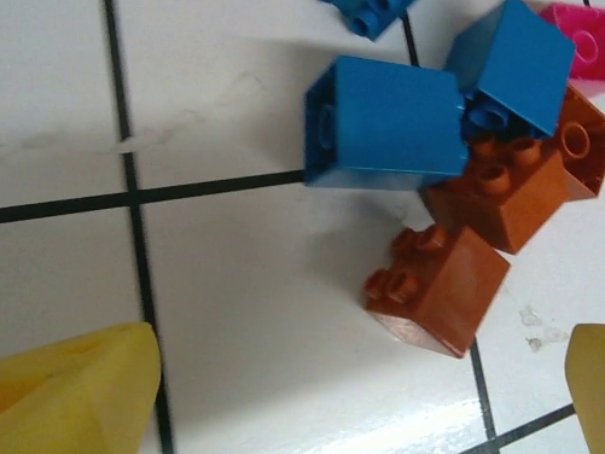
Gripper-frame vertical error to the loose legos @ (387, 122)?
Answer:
2.6 cm up
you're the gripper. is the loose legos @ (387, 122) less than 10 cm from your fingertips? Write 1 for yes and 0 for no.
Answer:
1
